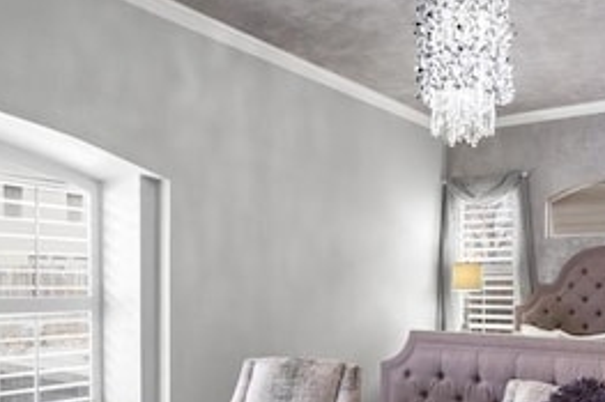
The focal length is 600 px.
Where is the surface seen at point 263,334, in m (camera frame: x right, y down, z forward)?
(-0.24, 0.97, 4.41)

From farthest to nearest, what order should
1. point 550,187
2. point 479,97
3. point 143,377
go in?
point 550,187 > point 143,377 > point 479,97

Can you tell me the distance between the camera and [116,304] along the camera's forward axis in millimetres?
4072

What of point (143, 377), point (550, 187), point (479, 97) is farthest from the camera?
point (550, 187)

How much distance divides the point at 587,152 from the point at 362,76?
212cm

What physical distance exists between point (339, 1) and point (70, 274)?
7.55ft

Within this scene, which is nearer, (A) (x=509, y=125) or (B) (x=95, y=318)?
(B) (x=95, y=318)

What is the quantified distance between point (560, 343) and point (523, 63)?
229 cm

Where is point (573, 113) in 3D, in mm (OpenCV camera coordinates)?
(2489, -811, 5254)

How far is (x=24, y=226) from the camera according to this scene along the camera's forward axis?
3876 millimetres

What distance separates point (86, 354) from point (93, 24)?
6.28ft

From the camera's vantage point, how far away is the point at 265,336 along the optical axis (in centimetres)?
443

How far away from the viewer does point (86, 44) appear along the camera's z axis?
3.78 meters

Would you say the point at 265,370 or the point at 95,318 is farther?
the point at 95,318

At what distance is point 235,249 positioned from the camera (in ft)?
14.2

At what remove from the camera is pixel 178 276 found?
400 cm

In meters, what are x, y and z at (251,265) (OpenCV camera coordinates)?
(-0.30, 0.47, 4.40)

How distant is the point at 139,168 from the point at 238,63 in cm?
107

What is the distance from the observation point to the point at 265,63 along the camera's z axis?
4655mm

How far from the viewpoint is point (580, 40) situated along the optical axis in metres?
3.91

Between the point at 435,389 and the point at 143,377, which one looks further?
the point at 143,377

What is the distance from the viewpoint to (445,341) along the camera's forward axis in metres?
3.40

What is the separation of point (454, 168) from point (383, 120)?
112cm
